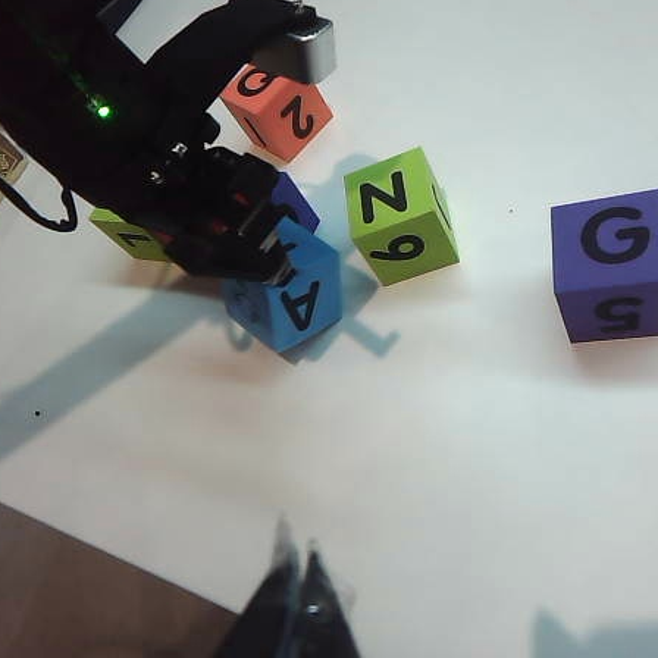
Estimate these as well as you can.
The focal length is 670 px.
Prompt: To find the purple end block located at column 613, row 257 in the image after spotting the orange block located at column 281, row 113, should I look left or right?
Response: Right.

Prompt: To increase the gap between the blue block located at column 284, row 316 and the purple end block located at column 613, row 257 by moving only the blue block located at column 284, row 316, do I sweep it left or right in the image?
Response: Left.

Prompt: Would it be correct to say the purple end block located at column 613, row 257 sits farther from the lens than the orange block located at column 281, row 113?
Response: No.

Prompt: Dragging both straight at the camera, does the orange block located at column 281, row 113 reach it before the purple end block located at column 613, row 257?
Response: No.

